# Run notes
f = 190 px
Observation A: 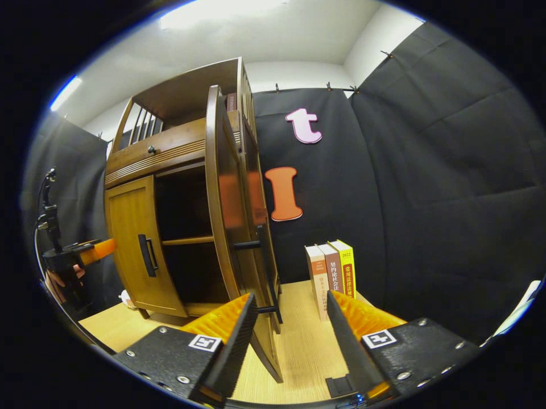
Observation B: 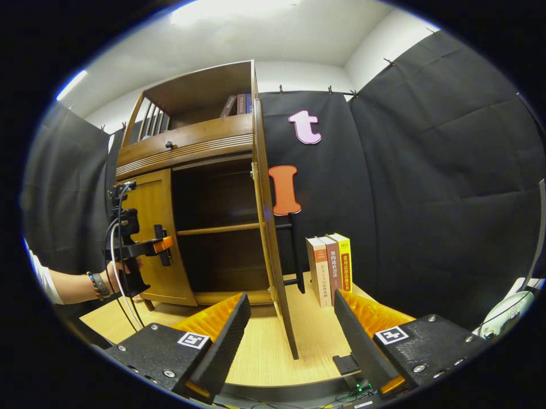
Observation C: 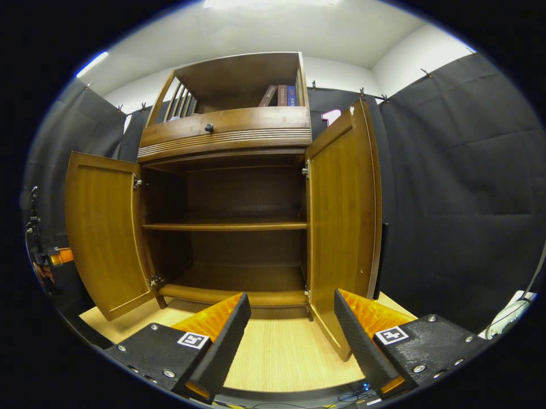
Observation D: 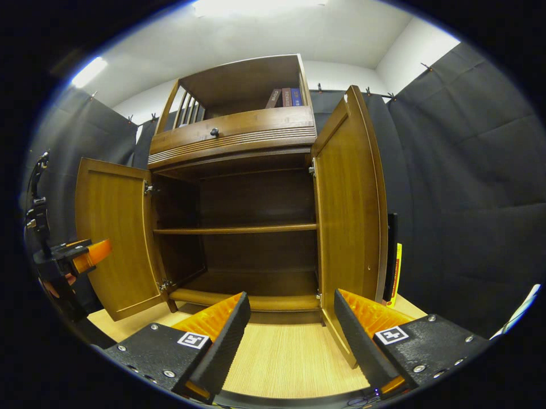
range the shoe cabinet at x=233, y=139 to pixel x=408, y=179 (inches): 42.1
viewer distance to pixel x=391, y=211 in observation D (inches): 36.3
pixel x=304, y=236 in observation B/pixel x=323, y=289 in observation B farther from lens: pixel x=304, y=236 in observation B
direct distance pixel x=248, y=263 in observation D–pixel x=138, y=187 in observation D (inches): 24.4
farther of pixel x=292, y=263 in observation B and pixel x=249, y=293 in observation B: pixel x=292, y=263 in observation B
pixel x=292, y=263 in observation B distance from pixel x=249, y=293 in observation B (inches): 19.8
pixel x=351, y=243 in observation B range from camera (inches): 40.7
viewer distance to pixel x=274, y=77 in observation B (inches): 47.5
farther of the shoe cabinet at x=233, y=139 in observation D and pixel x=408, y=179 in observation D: pixel x=408, y=179 in observation D
